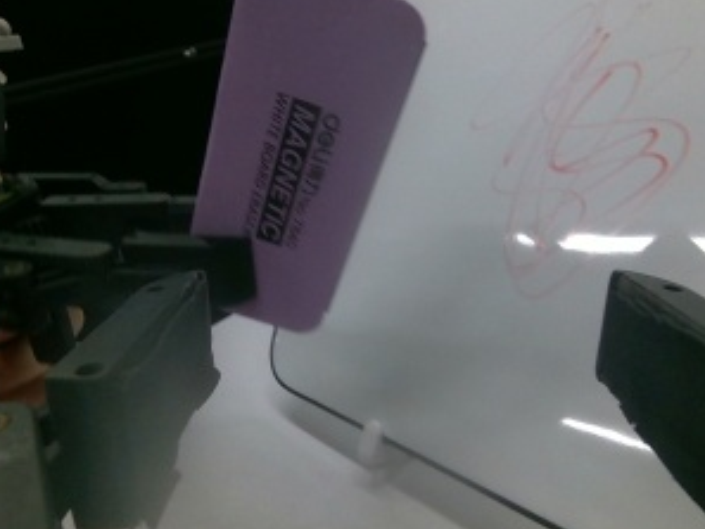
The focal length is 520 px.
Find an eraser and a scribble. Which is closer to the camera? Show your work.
Eraser: at (314, 148), depth ≈ 14.7 cm
Scribble: at (594, 136), depth ≈ 22.9 cm
Depths: 14.7 < 22.9
Answer: eraser
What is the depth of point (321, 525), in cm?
27.0
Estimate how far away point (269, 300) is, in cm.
17.0
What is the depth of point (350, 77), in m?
0.139
